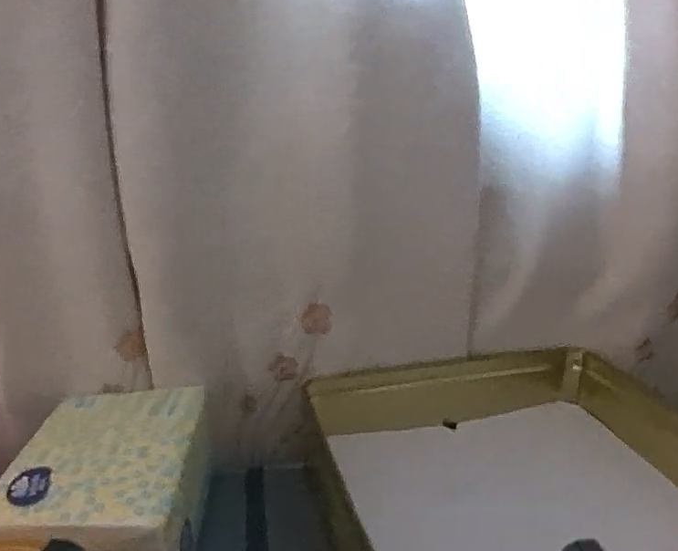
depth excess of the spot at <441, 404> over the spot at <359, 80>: 7.3 centimetres
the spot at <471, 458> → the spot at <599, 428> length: 9.7 centimetres
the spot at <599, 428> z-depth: 32.6 centimetres
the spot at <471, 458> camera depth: 30.5 centimetres
